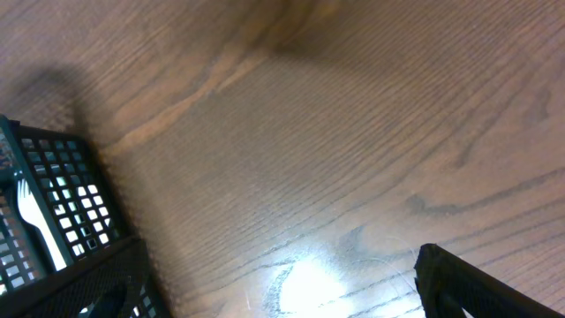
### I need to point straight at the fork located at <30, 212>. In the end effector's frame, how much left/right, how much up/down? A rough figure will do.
Left by 27 centimetres, then down by 11 centimetres.

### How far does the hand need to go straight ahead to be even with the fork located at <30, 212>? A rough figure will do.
About 18 centimetres.

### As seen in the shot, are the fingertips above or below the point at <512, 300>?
Above.

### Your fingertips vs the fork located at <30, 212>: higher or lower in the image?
Lower.

